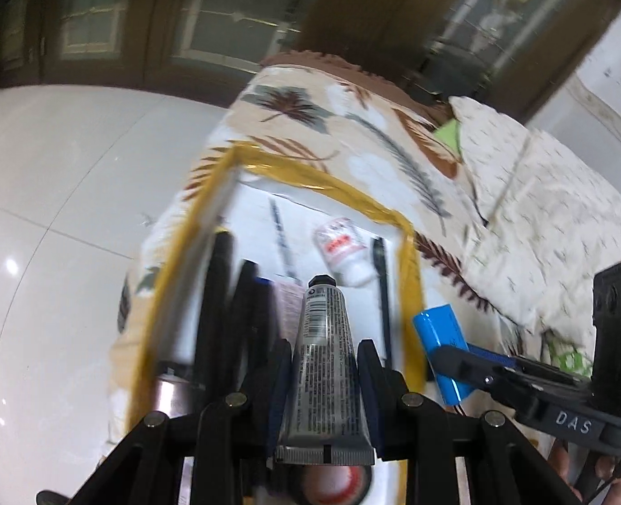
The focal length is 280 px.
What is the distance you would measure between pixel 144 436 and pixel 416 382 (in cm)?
19.8

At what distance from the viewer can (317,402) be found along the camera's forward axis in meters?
0.09

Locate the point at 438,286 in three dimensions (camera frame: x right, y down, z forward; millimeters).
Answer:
(147, 38, 295)

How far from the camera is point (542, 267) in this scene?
0.31m

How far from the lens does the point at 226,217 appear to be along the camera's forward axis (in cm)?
22.5

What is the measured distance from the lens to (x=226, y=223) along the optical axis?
0.728ft

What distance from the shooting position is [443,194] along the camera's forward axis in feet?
1.30

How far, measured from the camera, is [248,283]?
0.631 ft

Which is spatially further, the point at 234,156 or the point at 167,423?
the point at 234,156

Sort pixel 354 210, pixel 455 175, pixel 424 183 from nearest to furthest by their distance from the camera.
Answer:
1. pixel 354 210
2. pixel 424 183
3. pixel 455 175

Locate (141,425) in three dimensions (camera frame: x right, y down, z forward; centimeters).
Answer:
(-5.1, 4.9, 5.9)

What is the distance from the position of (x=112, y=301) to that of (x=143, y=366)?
0.54m

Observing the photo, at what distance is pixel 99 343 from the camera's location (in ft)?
1.48

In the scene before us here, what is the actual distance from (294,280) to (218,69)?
109.8cm

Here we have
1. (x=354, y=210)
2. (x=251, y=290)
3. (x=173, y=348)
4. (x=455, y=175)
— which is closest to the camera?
(x=173, y=348)

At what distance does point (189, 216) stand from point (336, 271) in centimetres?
12.0

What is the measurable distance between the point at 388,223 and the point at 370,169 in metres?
0.11

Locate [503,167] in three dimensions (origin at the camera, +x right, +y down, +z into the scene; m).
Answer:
(0.404, -0.190, 0.466)

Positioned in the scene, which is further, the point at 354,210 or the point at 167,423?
the point at 354,210

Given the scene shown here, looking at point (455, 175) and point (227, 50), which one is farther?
point (227, 50)

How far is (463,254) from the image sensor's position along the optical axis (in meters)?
0.34

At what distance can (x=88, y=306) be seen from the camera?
0.48 meters

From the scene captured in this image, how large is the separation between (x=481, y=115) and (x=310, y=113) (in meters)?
0.44
